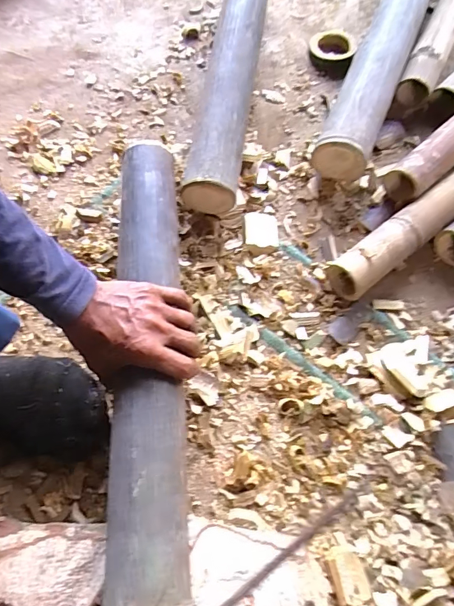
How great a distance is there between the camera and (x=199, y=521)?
438mm

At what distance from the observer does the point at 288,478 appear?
1.630ft

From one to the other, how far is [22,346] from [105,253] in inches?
6.33

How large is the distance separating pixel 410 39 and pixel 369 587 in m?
0.75

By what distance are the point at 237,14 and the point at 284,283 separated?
1.403ft

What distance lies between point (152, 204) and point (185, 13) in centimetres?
47.4

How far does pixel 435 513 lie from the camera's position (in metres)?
0.49

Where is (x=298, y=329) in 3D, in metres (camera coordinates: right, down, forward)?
(0.089, 0.033, 0.559)

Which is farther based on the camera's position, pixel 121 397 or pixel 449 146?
pixel 449 146

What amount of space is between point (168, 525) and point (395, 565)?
253 mm

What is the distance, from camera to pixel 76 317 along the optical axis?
0.40m

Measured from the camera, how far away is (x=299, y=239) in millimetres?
608

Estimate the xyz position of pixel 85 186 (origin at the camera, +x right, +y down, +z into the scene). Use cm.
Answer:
(-21.3, -17.5, 59.4)

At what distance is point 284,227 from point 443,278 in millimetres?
227

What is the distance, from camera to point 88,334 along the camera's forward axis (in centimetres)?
40.4

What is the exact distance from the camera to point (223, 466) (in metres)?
0.49

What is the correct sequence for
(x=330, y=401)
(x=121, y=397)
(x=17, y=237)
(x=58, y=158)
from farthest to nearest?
(x=58, y=158) > (x=330, y=401) > (x=121, y=397) > (x=17, y=237)

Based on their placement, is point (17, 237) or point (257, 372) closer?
point (17, 237)

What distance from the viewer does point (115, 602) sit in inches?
13.47

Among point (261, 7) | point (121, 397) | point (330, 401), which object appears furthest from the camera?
point (261, 7)

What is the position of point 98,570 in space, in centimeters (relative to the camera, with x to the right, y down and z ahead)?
(-12.4, 25.1, 39.9)

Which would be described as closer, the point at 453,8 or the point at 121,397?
the point at 121,397

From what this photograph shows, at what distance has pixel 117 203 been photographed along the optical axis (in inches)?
22.98
